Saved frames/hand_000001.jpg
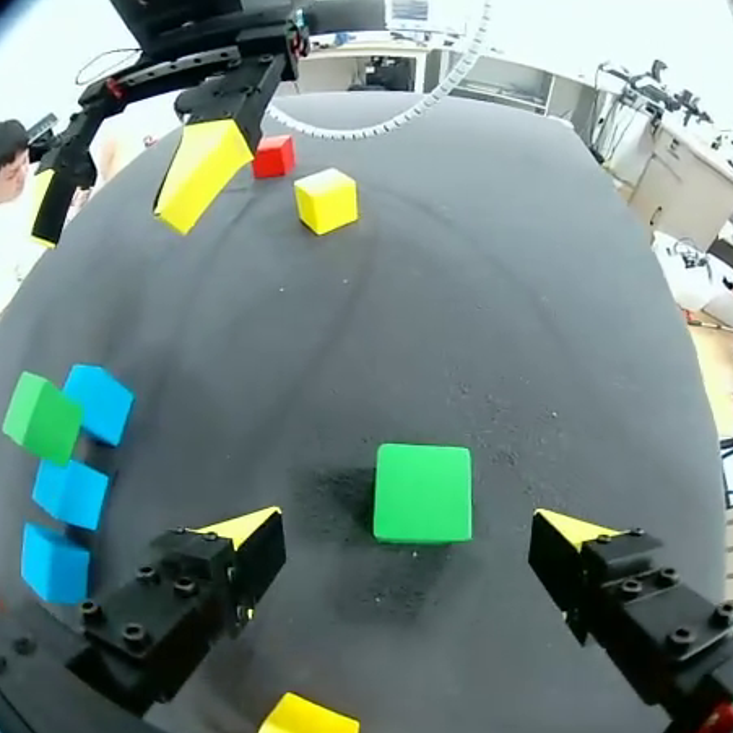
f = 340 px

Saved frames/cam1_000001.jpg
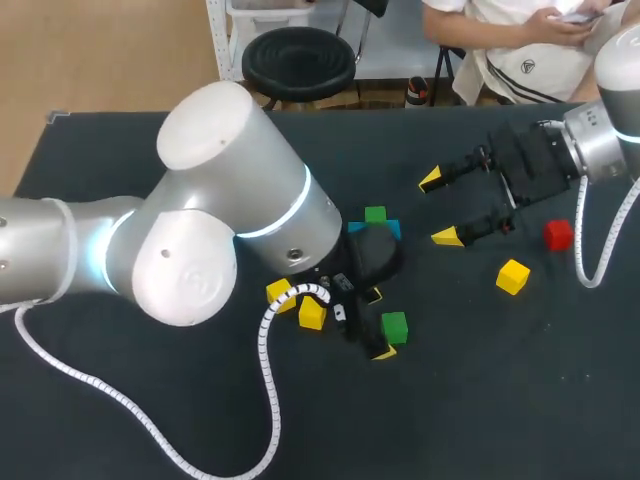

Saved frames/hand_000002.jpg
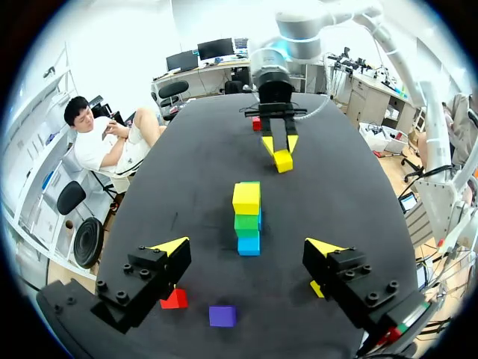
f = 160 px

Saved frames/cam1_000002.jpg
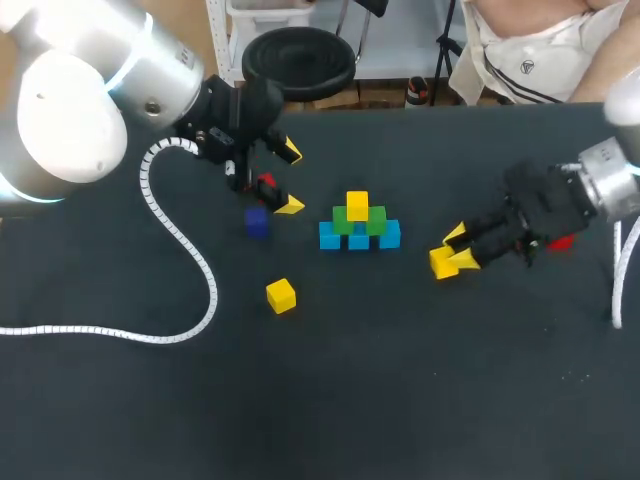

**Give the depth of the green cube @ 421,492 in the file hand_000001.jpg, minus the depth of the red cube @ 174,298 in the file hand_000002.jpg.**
-2.0 in

